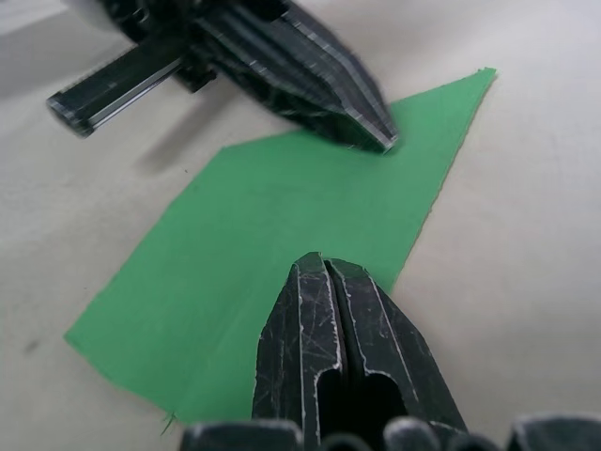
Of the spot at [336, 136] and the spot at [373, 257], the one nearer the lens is the spot at [373, 257].
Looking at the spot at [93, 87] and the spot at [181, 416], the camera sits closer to the spot at [181, 416].
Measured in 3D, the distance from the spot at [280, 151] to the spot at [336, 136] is two centimetres.
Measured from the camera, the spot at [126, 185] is fourteen centimetres away.
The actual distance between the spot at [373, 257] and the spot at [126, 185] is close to ten centimetres.
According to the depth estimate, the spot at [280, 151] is thirteen centimetres from the camera.
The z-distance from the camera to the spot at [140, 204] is thirteen centimetres.
